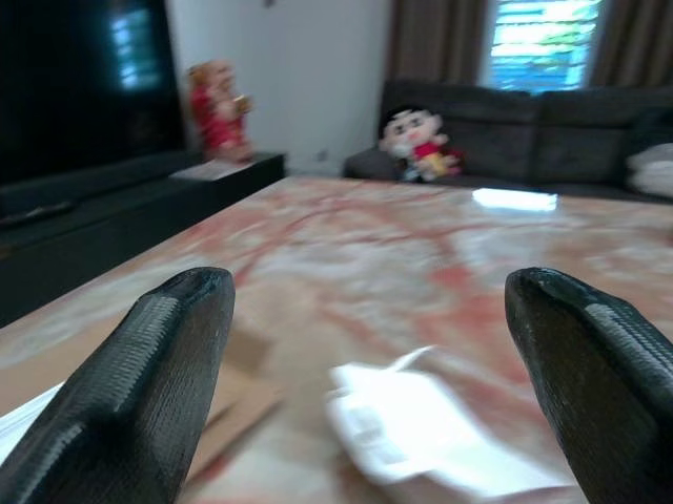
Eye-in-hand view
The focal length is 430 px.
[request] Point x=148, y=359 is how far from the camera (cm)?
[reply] 6.1 centimetres
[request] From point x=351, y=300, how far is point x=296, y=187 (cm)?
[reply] 47.9 centimetres
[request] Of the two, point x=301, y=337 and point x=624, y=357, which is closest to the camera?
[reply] Point x=624, y=357
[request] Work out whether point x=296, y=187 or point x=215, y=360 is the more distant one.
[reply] Point x=296, y=187
